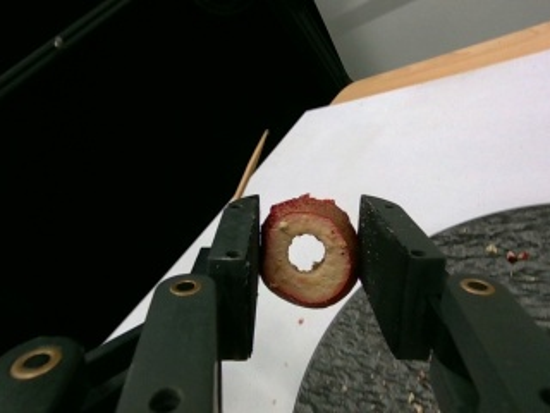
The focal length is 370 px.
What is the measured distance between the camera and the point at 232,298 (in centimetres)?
7.5

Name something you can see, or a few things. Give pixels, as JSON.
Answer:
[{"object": "cored fruit ring", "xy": [310, 262]}]

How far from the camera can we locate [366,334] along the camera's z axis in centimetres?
20.1

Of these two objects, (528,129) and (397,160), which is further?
(397,160)

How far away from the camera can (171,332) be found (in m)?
0.058

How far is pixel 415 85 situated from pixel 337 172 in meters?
0.144

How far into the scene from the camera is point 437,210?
260 millimetres

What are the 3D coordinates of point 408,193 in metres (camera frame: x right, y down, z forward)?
(0.105, -0.010, 0.293)

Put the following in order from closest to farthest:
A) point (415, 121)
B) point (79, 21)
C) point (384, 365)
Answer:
point (384, 365)
point (415, 121)
point (79, 21)

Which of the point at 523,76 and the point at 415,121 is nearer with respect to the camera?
the point at 523,76

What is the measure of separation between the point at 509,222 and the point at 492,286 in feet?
0.477

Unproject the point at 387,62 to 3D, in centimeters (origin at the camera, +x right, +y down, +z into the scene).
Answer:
(48.6, -61.8, 159.4)

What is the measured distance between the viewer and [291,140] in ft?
1.822

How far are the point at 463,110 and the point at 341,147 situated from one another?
13.8cm

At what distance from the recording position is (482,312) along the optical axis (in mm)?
61

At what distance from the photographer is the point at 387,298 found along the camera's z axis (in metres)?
0.083

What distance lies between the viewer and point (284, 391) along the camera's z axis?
0.758 ft

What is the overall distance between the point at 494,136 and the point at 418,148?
0.209 ft
